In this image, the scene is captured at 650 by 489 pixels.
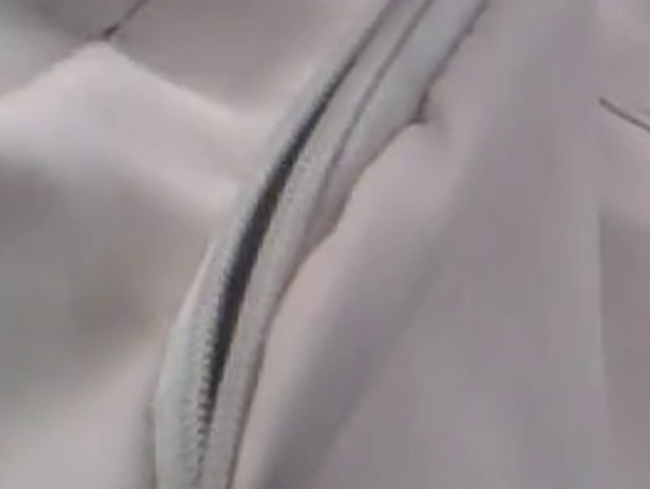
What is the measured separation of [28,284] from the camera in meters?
0.153

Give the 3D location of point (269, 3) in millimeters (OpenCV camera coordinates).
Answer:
(-9, -39, 199)

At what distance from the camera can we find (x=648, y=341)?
0.934 ft

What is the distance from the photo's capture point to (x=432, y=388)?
205mm

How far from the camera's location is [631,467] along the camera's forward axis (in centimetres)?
26.7

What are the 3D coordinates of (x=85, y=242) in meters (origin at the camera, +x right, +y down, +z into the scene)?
(-0.031, 0.000, 0.156)

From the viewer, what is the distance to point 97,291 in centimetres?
15.5

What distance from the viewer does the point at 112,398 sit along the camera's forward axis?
0.150 metres

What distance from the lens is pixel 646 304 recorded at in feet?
0.951

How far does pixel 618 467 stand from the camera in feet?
0.871

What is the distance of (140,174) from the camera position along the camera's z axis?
0.162 m
